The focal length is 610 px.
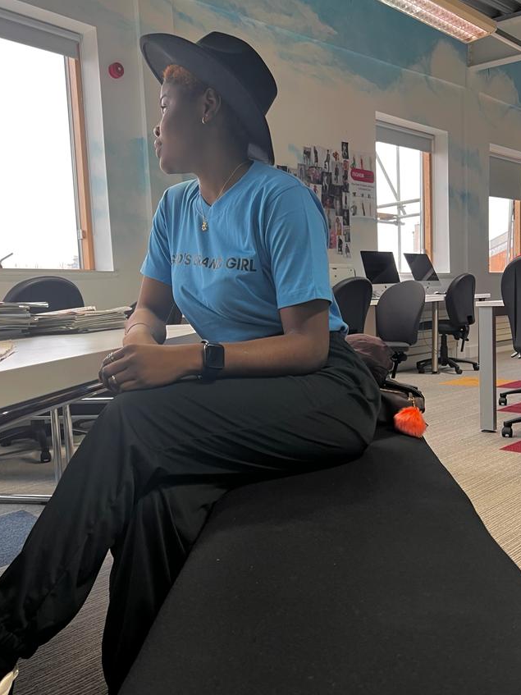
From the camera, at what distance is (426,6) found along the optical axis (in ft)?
17.4

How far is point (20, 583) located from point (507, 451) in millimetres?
2655

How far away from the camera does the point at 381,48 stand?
6331mm

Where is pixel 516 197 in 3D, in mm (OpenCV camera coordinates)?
(3564, -2088, 8730)

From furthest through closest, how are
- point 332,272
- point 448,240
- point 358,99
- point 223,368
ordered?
point 448,240, point 358,99, point 332,272, point 223,368

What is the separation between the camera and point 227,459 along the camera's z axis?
3.22ft

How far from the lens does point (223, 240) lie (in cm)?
121

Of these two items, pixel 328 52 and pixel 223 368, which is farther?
pixel 328 52

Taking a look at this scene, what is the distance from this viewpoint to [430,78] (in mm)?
7007

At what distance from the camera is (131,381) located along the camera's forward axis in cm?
93

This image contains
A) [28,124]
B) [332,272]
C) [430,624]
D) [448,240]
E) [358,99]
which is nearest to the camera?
[430,624]

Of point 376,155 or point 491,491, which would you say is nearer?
point 491,491

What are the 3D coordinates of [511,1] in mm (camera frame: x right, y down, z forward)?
(2630, -3629, 6635)

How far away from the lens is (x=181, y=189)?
1.40 metres

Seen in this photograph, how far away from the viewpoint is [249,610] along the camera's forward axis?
0.68 meters

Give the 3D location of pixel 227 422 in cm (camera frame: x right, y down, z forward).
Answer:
(-5, 12, 97)

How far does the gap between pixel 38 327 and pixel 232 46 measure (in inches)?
28.2

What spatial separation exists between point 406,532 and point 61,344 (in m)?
0.64

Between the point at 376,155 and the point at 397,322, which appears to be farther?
the point at 376,155

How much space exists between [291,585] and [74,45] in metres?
4.18

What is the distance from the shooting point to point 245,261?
117cm

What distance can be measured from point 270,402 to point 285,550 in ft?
0.93

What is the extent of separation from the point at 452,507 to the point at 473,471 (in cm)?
183
